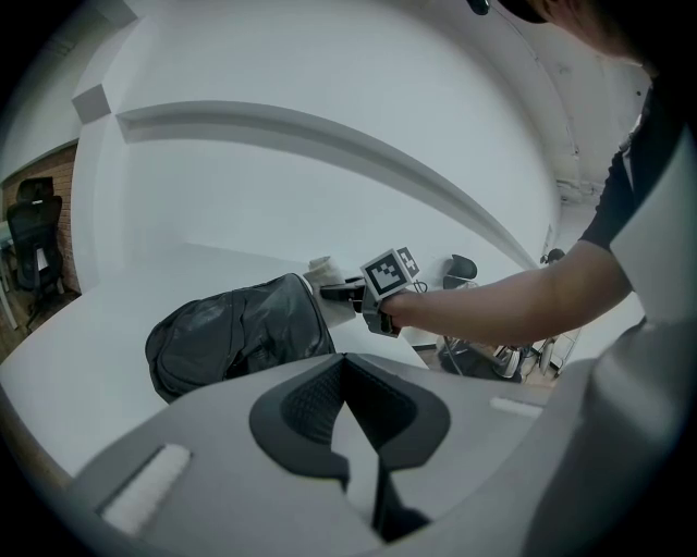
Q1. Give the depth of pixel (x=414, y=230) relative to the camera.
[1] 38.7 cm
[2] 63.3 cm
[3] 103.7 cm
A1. [3] 103.7 cm

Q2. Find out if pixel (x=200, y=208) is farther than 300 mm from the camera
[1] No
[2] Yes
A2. [2] Yes

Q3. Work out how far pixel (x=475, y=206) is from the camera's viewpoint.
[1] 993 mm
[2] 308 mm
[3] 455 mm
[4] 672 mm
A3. [1] 993 mm

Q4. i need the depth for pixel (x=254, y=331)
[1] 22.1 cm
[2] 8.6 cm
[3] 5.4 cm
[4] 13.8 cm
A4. [1] 22.1 cm

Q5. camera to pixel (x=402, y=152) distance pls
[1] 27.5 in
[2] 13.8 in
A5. [1] 27.5 in

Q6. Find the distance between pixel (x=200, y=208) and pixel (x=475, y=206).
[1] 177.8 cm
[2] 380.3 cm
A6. [1] 177.8 cm

